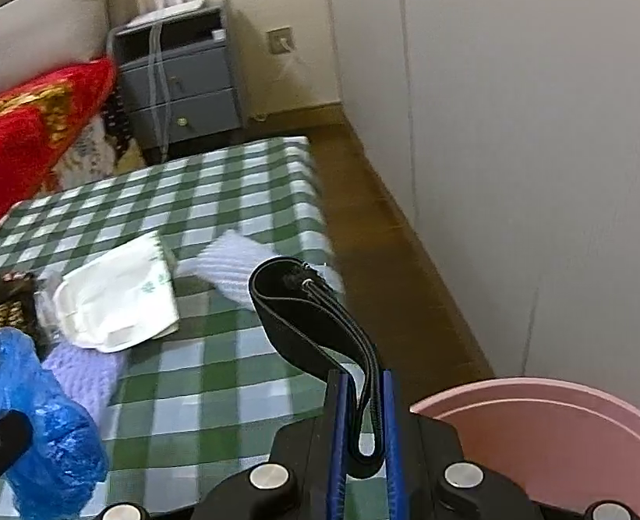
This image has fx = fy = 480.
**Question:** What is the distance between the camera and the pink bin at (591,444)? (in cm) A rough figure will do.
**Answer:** 29 centimetres

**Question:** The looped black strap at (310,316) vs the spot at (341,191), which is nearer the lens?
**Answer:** The looped black strap at (310,316)

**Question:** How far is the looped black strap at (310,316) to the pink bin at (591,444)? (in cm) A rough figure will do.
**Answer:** 28 centimetres

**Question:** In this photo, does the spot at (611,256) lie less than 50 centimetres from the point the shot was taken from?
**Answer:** Yes

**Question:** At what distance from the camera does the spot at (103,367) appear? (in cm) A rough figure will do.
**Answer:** 32 centimetres

